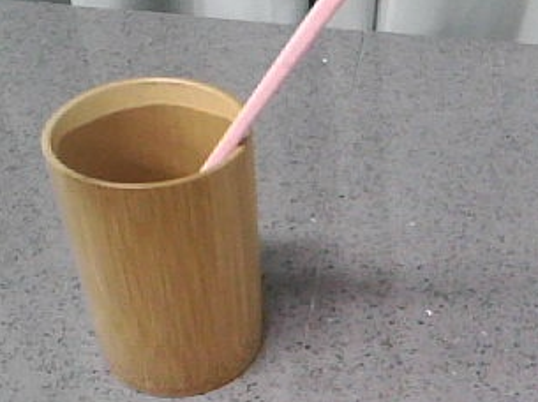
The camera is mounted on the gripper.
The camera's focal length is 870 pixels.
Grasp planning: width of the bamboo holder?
7.7 cm
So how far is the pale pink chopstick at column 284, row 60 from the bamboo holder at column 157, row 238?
8.8 cm
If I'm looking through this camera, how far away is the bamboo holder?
34.4 cm
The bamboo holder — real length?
14.8 cm
